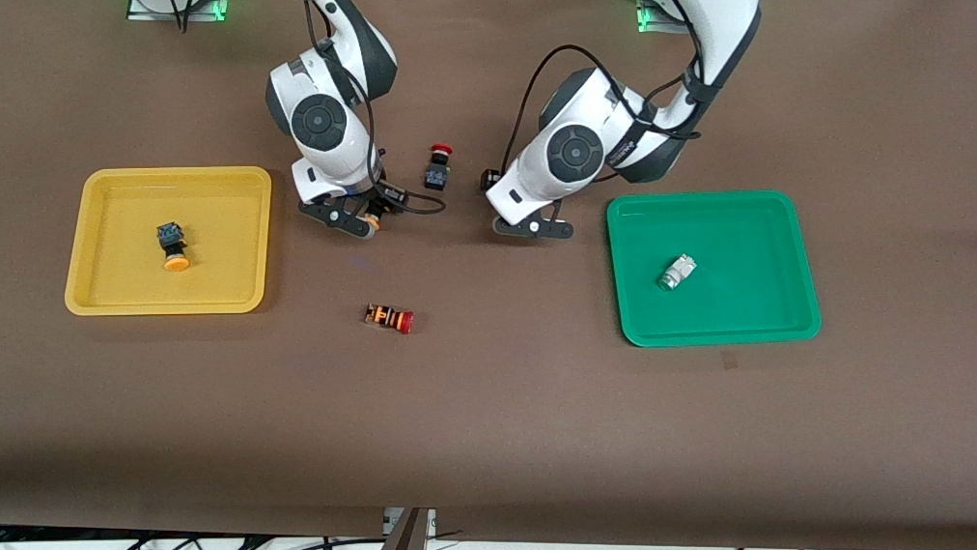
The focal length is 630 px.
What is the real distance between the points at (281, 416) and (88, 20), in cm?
87.4
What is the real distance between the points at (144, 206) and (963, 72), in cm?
157.2
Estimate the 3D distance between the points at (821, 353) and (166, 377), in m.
1.08
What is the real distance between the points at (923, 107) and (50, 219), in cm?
162.3
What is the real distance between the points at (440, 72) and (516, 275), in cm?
42.4
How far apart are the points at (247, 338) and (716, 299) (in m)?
0.79
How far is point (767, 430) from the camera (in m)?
1.00
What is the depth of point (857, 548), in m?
0.95
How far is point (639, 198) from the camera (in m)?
1.11
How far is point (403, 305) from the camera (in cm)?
106.5
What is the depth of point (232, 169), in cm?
112.8
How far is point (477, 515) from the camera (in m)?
0.96
